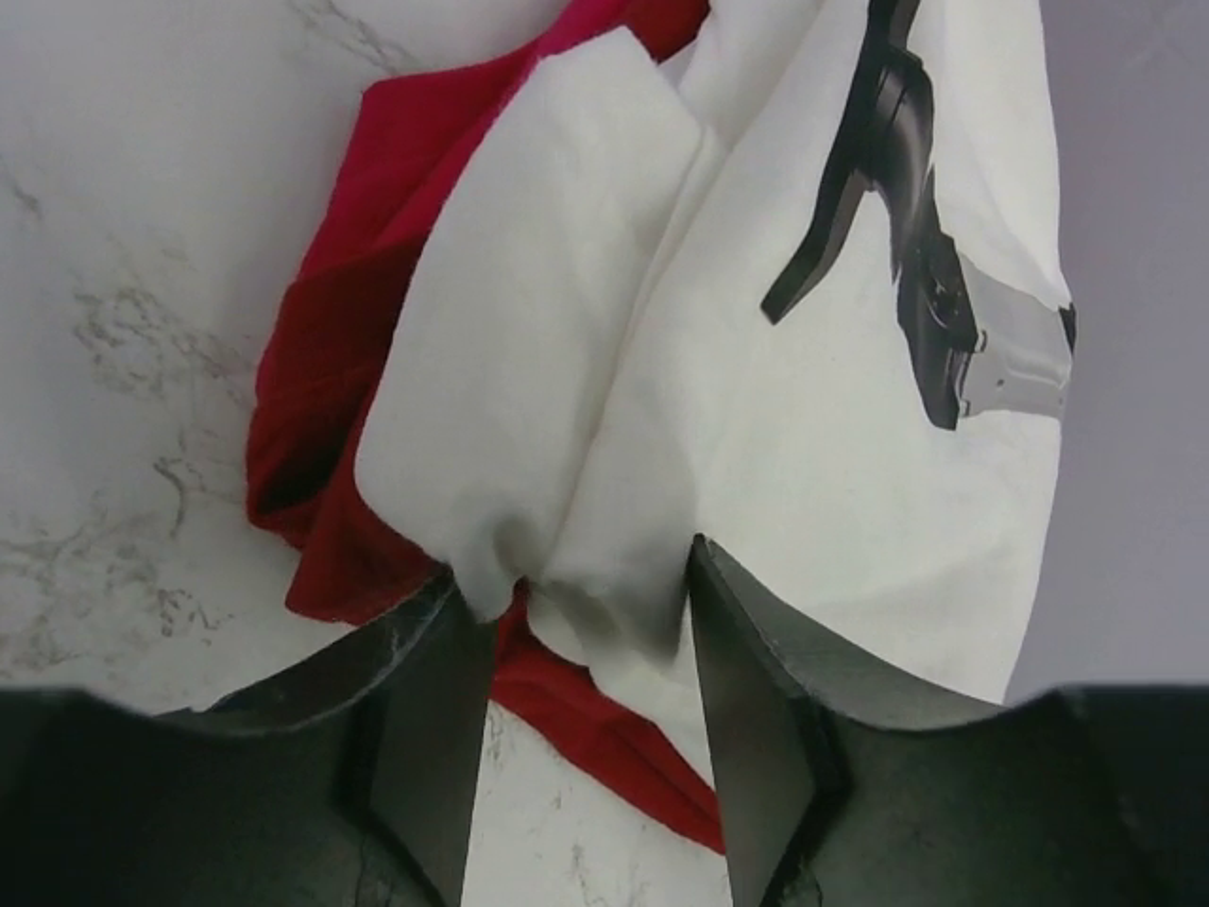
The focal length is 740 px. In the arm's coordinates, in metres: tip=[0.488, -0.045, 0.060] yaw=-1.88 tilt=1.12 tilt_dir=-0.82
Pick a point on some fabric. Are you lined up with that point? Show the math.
Fabric: at (783, 443)
Spot straight below the gripper: (591, 558)
Gap right in the image: about 0.033 m
Gap up in the image: about 0.023 m
Image right, in the arm's axes = (cos(yaw), sin(yaw)) = (cos(-1.88), sin(-1.88)) = (-0.304, -0.953)
Image up, in the arm's axes = (-sin(yaw), cos(yaw)) = (0.953, -0.304)
Move = gap right * image right + gap up * image up = 0.033 * (-0.304, -0.953) + 0.023 * (0.953, -0.304) = (0.012, -0.038) m
New position = tip + move = (0.488, -0.045) + (0.012, -0.038) = (0.500, -0.083) m
Length of the move = sqrt(0.012^2 + (-0.038)^2) = 0.040 m
Lined up (within 0.02 m)? 0.040 >= 0.02, so no
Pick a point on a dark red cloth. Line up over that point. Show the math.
Dark red cloth: at (422, 123)
Spot straight below the gripper: (591, 558)
Gap right in the image: about -0.023 m
Gap up in the image: about 0.091 m
Image right, in the arm's axes = (cos(yaw), sin(yaw)) = (cos(-1.88), sin(-1.88)) = (-0.304, -0.953)
Image up, in the arm's axes = (-sin(yaw), cos(yaw)) = (0.953, -0.304)
Move = gap right * image right + gap up * image up = -0.023 * (-0.304, -0.953) + 0.091 * (0.953, -0.304) = (0.094, -0.006) m
New position = tip + move = (0.488, -0.045) + (0.094, -0.006) = (0.582, -0.051) m
Length of the move = sqrt(0.094^2 + (-0.006)^2) = 0.094 m
Lined up before moving (within 0.02 m)? 0.094 >= 0.02, so no
